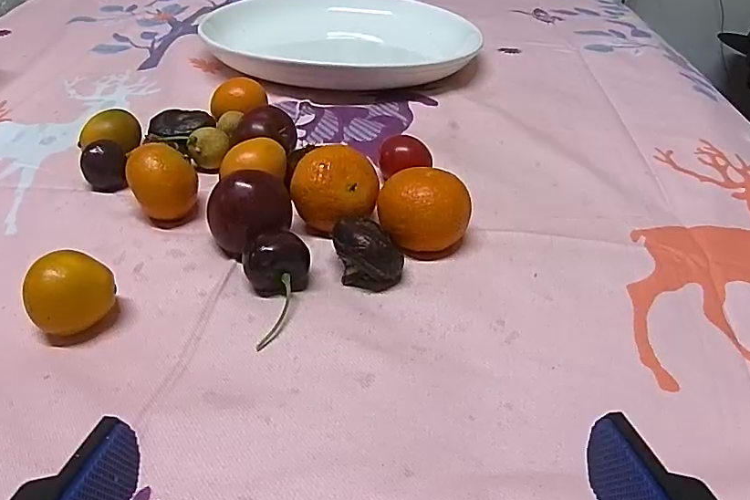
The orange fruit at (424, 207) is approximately 4.4cm in width.
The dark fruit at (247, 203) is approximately 3.9cm in width.
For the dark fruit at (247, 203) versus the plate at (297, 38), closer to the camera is the dark fruit.
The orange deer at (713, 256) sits 27.8cm from the camera.
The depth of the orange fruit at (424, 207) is 25.8cm.
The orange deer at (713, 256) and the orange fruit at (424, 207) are 17.5cm apart.
